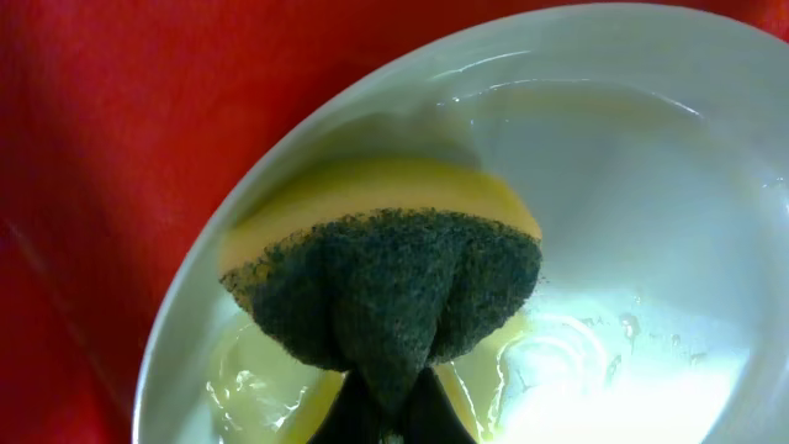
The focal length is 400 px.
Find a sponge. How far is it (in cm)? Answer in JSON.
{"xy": [379, 264], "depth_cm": 7.1}
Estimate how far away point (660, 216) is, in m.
0.098
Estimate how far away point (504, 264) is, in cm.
8.0
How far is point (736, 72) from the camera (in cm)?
8.7
